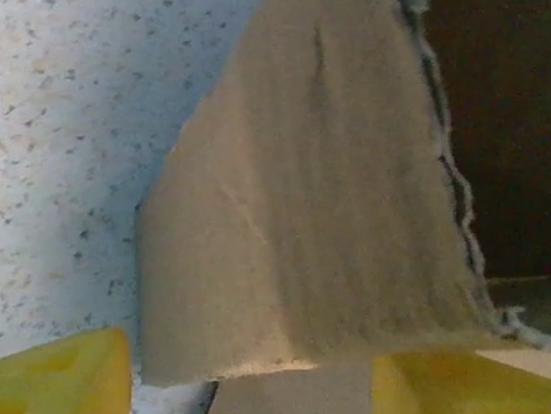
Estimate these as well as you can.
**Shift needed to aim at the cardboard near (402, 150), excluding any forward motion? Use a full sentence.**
Along its own axes, the gripper should go toward the cardboard near (402, 150) by 1.6 cm right and 4.1 cm up.

